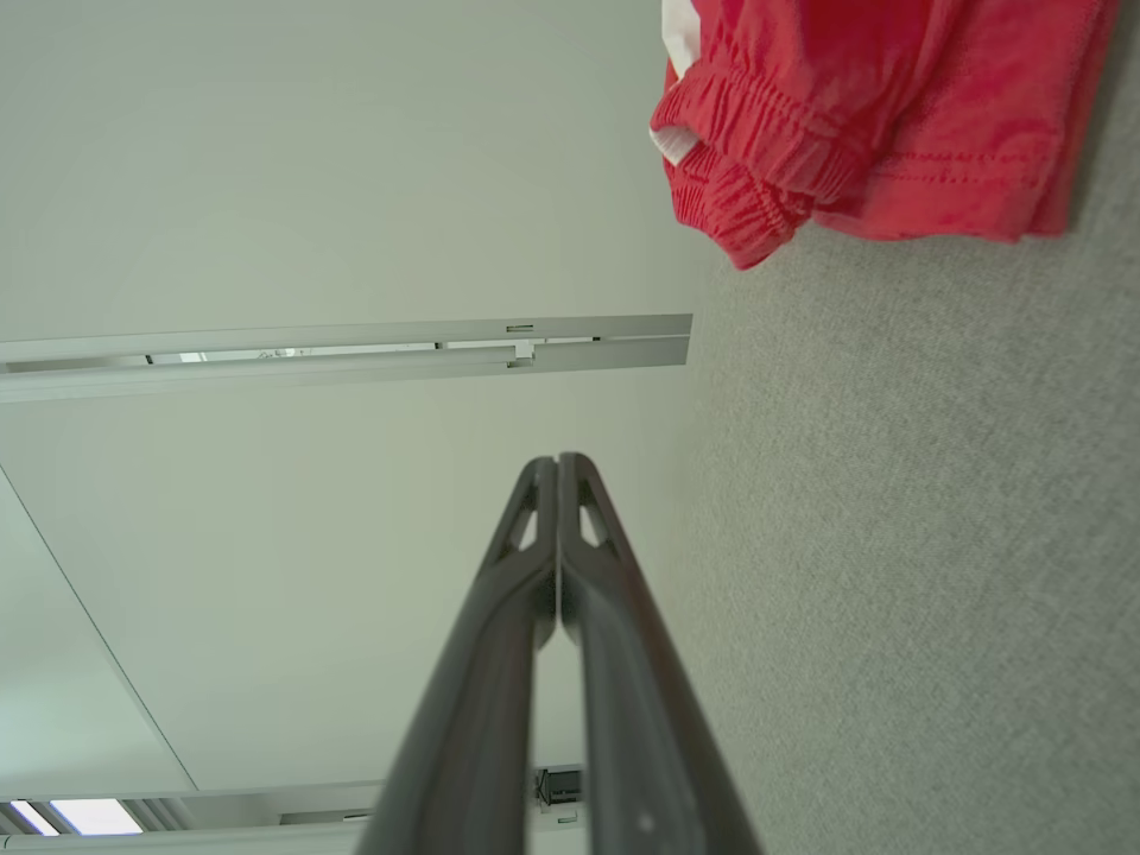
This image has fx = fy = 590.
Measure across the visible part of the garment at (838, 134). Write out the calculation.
True size ~ 12.6 cm
Opposite edges: (651, 134), (1083, 134)
Apparent size = 1083 - 651 = 432 px
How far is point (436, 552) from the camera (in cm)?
97.5
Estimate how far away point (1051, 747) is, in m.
0.140
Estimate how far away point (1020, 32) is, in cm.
11.7
